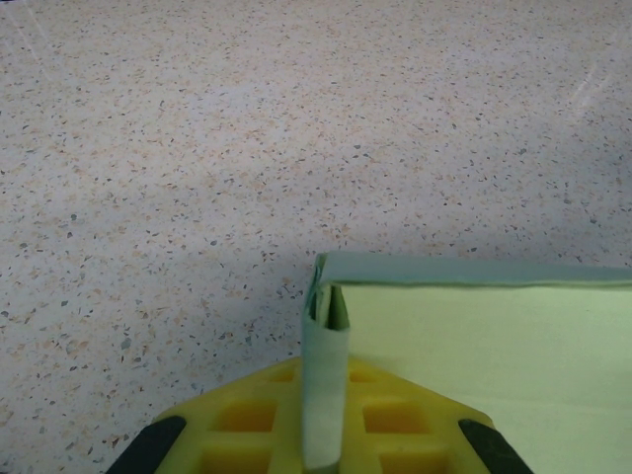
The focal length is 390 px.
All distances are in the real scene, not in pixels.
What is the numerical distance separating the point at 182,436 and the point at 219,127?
0.736ft

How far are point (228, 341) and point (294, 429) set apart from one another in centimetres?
12.0

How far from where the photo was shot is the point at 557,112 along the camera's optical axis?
0.276 metres

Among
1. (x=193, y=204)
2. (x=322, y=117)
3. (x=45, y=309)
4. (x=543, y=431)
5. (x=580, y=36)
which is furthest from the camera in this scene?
(x=580, y=36)

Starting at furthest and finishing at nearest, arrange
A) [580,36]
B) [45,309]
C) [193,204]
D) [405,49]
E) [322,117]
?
[580,36], [405,49], [322,117], [193,204], [45,309]

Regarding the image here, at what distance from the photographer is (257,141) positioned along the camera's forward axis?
0.247 m

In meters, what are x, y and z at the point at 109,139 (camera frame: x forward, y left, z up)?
(0.243, 0.132, 0.062)

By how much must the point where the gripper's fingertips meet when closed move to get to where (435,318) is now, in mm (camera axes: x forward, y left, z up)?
(11, -31, 12)

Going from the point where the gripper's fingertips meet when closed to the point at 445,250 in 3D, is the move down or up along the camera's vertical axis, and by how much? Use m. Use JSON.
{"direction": "up", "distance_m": 0.027}

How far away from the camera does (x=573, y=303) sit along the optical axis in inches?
4.12

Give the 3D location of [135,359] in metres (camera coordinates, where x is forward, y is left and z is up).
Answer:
(0.166, 0.079, -0.054)

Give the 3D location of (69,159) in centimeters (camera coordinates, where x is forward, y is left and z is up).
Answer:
(23.3, 15.0, 4.7)

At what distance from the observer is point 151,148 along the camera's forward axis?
0.240 meters

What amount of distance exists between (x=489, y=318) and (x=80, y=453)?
156 millimetres

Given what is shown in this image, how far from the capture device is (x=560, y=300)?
0.104 m

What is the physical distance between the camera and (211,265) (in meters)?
0.194

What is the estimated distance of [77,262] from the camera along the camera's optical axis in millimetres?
193

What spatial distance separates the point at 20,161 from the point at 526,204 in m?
0.304

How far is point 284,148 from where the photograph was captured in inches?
9.59

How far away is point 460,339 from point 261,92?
23.0 cm

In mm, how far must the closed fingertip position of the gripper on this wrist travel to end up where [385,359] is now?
20

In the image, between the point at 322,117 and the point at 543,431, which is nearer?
the point at 543,431

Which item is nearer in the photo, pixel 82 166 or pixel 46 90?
pixel 82 166

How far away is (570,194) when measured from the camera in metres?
0.231

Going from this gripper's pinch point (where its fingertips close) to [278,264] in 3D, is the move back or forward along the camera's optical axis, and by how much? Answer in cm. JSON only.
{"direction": "forward", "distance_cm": 10.3}

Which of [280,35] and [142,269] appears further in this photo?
[280,35]

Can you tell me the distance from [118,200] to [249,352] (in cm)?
11.7
